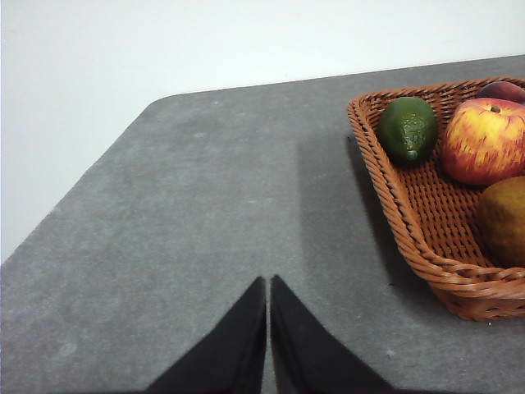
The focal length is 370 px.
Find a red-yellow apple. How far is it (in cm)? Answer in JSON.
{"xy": [486, 139], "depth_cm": 29.4}
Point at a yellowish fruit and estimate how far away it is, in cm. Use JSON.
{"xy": [502, 220], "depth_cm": 24.5}
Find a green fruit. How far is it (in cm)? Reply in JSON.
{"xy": [408, 126], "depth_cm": 34.9}
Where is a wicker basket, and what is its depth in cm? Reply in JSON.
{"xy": [426, 247], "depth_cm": 20.8}
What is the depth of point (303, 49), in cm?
67.5
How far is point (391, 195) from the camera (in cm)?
25.4
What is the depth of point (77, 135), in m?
0.78
